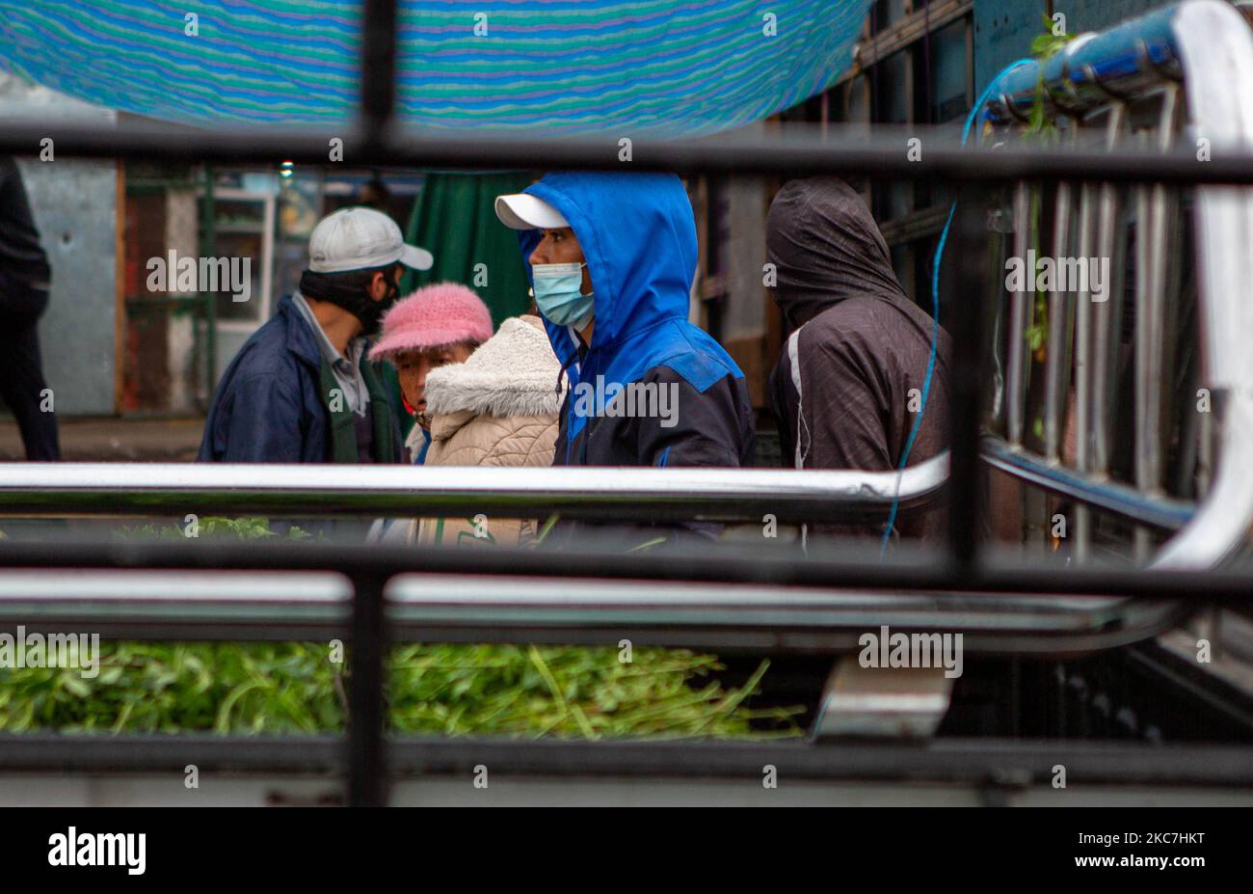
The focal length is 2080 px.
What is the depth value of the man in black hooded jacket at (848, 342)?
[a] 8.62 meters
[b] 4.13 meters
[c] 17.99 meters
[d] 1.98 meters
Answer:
b
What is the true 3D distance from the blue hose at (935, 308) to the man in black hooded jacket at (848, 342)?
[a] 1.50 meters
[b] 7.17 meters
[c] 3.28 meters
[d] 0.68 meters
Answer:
d
